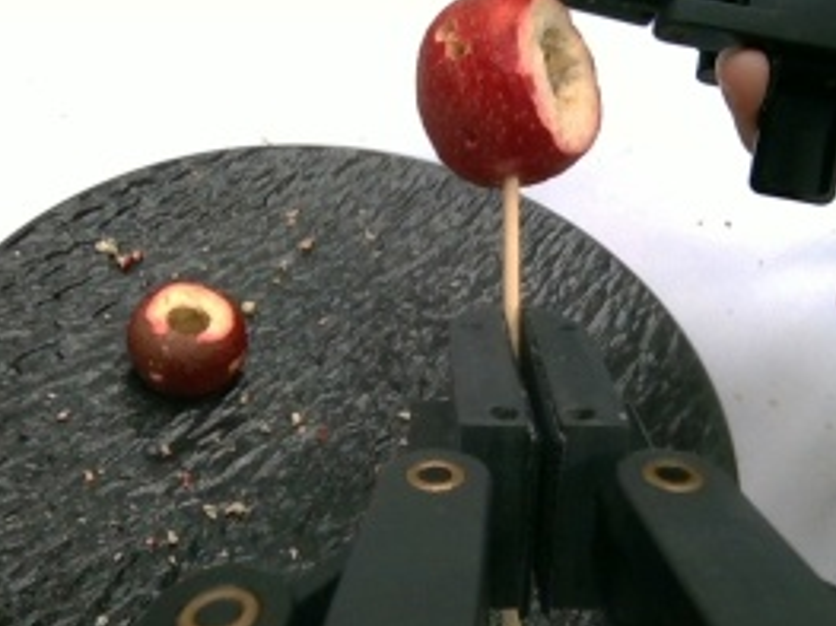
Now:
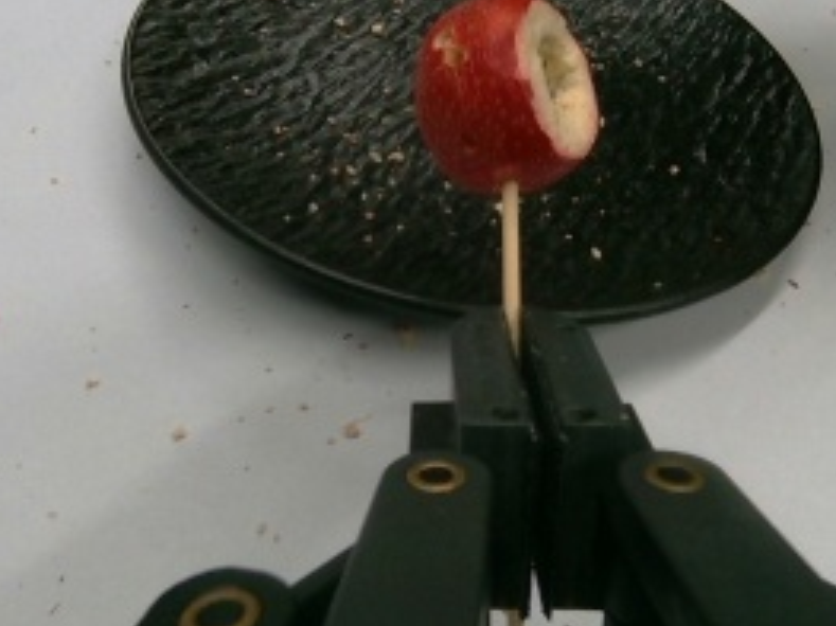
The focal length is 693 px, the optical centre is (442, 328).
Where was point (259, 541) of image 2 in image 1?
out of view
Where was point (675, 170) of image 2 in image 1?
hidden
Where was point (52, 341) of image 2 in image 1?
out of view
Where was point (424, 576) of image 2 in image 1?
on the gripper
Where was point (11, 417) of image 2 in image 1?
out of view
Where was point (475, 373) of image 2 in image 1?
on the gripper
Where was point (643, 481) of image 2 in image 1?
on the gripper
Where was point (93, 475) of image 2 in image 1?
out of view
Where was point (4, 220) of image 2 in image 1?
out of view
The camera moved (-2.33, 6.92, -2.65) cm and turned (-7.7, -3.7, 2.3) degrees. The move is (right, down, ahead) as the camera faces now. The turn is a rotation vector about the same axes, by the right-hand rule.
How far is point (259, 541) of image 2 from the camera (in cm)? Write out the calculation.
Same point in image 1: out of view, so can't triangulate
Depth ≈ 13.7 cm
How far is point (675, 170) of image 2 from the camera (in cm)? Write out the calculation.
Same point in image 1: hidden, so can't triangulate
Depth ≈ 20.5 cm
